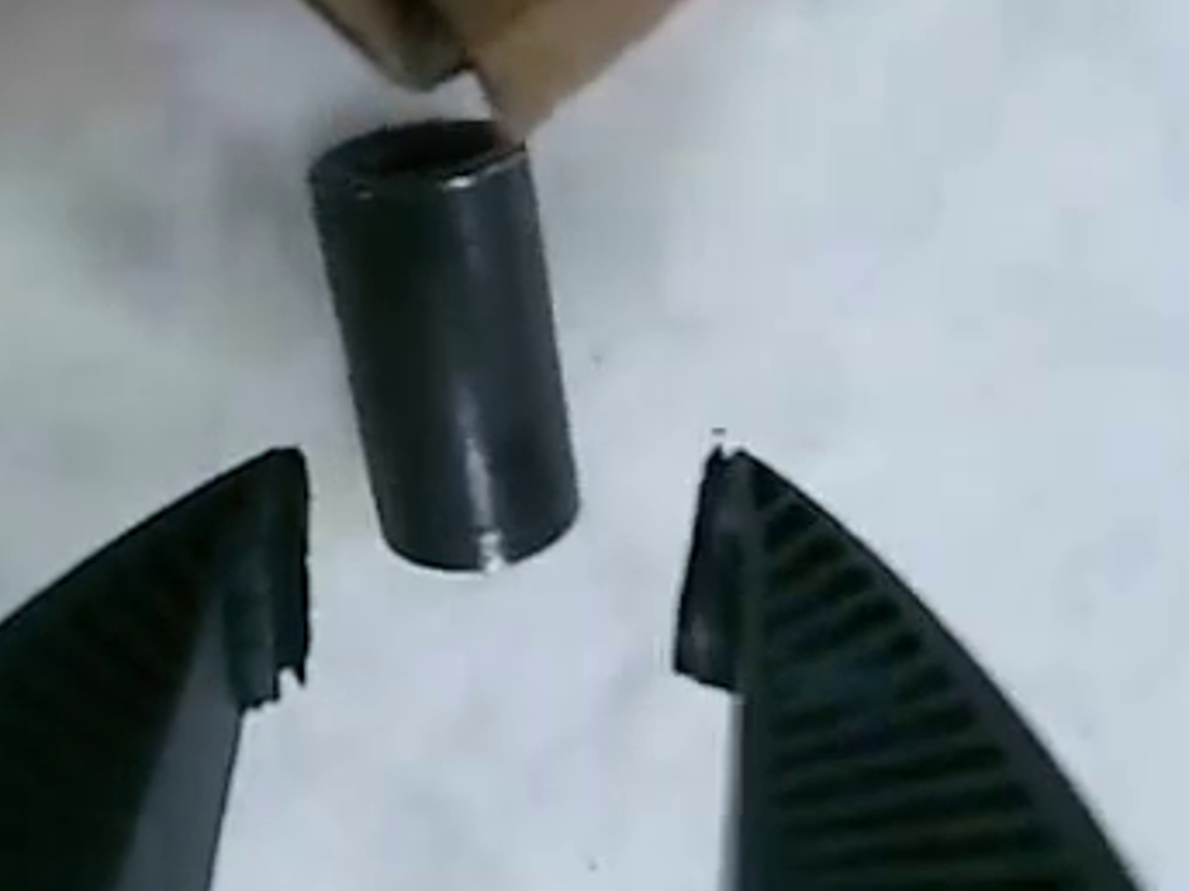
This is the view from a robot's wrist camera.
To grasp the sleeve, what opening width is needed? Round it. Write numbers in words.
=> two centimetres
What length does the sleeve have? Round it. Write numbers in words.
=> four centimetres
